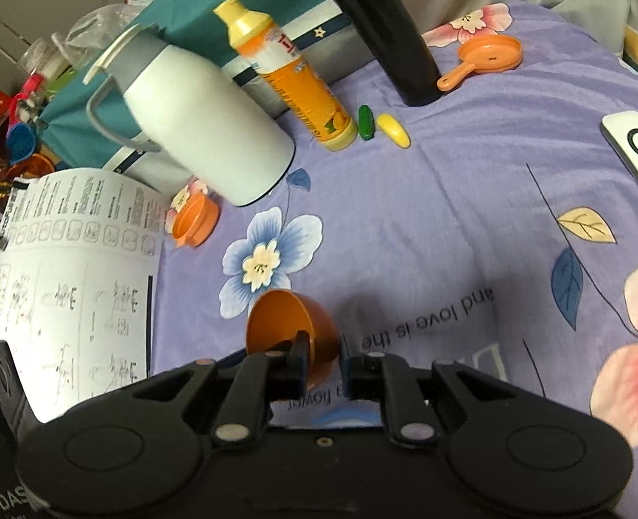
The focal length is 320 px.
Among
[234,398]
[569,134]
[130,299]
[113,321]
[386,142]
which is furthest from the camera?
[130,299]

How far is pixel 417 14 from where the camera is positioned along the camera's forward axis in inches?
13.21

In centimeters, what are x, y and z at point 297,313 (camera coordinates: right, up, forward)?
(-1.2, -3.0, 17.3)

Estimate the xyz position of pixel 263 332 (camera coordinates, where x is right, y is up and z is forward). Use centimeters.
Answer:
(-3.3, -4.3, 18.0)

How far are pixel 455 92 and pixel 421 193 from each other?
15.2 centimetres

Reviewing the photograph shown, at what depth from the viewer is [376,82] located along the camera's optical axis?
430 mm

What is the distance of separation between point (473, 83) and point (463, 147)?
0.104m

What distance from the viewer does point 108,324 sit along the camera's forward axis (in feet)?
1.479

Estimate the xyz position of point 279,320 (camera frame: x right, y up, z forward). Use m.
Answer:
(-0.023, -0.035, 0.178)

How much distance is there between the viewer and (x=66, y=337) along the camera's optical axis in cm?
39.5

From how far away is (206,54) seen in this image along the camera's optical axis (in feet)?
1.225

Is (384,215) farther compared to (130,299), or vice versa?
(130,299)

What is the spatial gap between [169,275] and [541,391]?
549mm

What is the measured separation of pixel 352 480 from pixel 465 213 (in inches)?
10.25

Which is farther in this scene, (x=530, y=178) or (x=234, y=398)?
(x=530, y=178)

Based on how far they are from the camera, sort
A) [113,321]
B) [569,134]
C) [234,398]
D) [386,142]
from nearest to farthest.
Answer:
[234,398], [569,134], [386,142], [113,321]

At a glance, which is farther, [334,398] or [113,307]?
[113,307]

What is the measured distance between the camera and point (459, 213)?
0.861ft

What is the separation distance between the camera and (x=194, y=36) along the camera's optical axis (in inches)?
13.09

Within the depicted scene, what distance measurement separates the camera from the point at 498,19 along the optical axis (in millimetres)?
321

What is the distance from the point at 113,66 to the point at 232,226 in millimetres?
302

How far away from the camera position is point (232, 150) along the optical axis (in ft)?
1.314

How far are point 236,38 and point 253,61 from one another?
0.113ft
